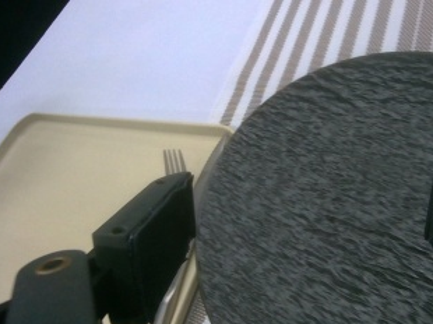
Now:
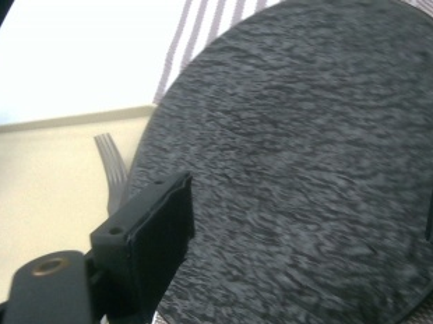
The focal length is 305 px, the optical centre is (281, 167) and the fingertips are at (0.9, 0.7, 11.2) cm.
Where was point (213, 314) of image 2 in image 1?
out of view
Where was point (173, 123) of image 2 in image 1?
[250, 152]
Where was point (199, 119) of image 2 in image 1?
[277, 152]
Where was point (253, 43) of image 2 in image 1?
[345, 87]
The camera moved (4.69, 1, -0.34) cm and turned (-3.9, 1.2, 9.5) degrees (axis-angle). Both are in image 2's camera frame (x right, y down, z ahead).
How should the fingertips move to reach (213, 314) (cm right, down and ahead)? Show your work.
Same point in image 1: out of view, so can't triangulate
Depth by eye ~ 15.2 cm
Right of the camera = (x - centre x) * depth / focal length = (213 - 281) * 15.2 / 305 = -3.4 cm
Down from the camera = (y - centre y) * depth / focal length = (314 - 167) * 15.2 / 305 = 7.3 cm
Offset = (right, down, depth) - fingertips = (-3.4, 7.3, 15.2) - (0.9, 0.7, 11.2) = (-4.3, 6.6, 4.0) cm
If I closed now, would that point be between the fingertips? no
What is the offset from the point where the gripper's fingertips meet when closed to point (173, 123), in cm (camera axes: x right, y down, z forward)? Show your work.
Same point in image 1: (250, 152)
Lens distortion: small
Without the rotation = (250, 152) rotated by (3.9, -1.2, -9.5) degrees = (240, 137)
Shift in x = 240 - 173 = 67 px
Pixels from centre = 240 - 281 = -41 px
Depth = (focal length * move right - pixels from centre * move ahead) / shift = (305 * 4.69 - (-41) * (-0.34)) / 67 = (1430.45 - 13.94) / 67 = 1416.51 / 67 = 21.1 cm
Right of the camera = (x - centre x) * depth / focal length = (173 - 281) * 21.1 / 305 = -7.5 cm
Down from the camera = (y - centre y) * depth / focal length = (123 - 167) * 21.1 / 305 = -3.0 cm
Offset = (right, down, depth) - fingertips = (-7.5, -3.0, 21.1) - (0.9, 0.7, 11.2) = (-8.4, -3.7, 9.9) cm
If I closed now, would that point be between the fingertips? no
